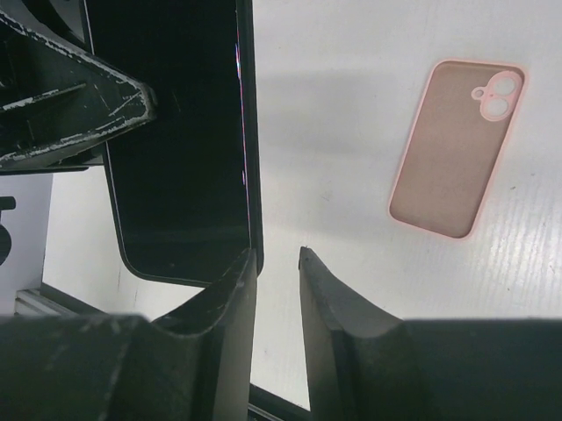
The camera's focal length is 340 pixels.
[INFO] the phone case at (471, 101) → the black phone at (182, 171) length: 26.0 cm
